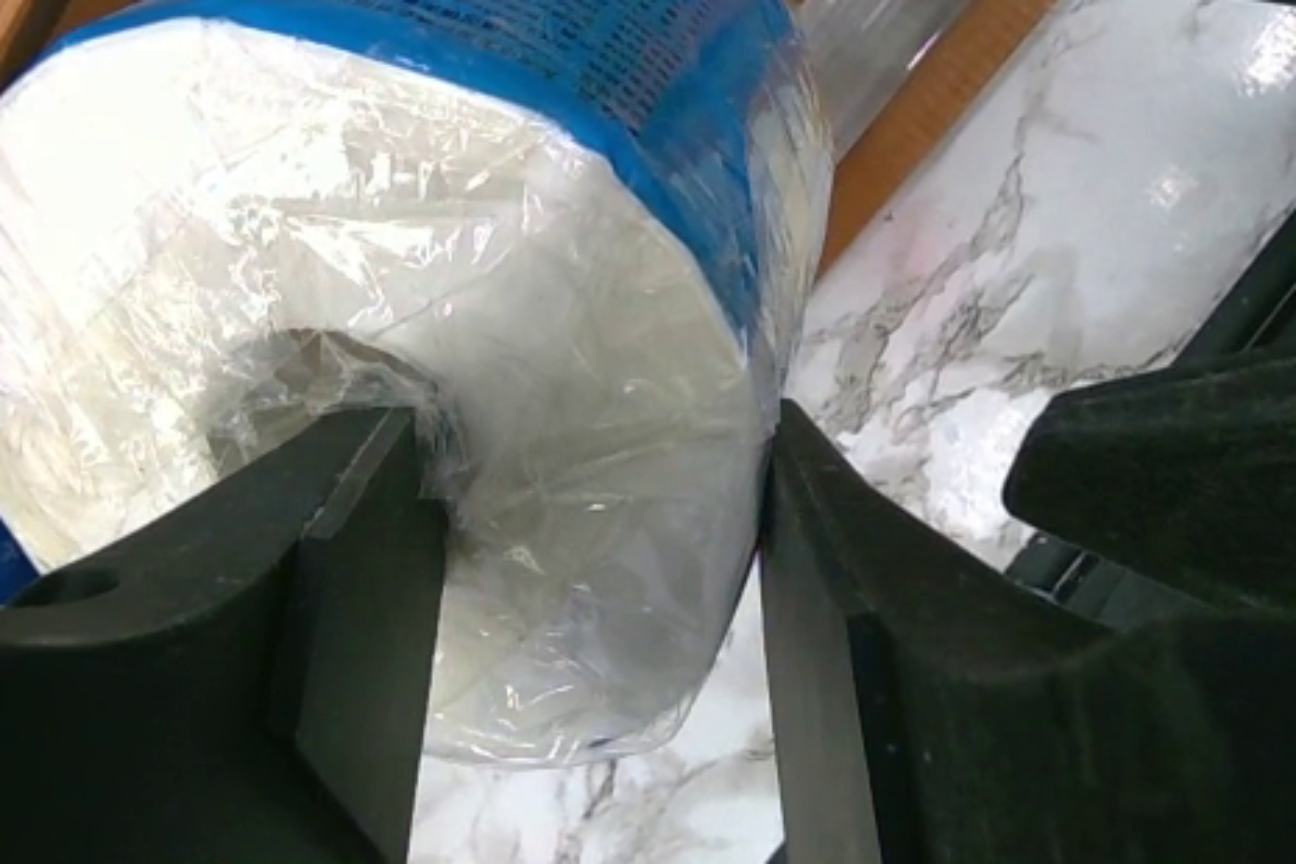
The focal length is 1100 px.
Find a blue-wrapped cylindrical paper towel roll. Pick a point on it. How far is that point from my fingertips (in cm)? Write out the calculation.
Where the fingertips would meet: pixel (618, 424), depth: about 14.9 cm
Blue-wrapped cylindrical paper towel roll: pixel (475, 154), depth: about 10.4 cm
Ahead = object depth - fingertip depth = 10.4 - 14.9 = -4.5 cm
Right of the fingertips: about -1.2 cm
Down from the fingertips: about -3.1 cm
Total distance = sqrt(ahead^2 + right^2 + down^2) = sqrt((-4.5)^2 + (-1.2)^2 + (-3.1)^2) = 5.6 cm
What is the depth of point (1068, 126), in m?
0.363
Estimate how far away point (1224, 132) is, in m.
0.353
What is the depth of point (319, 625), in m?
0.074
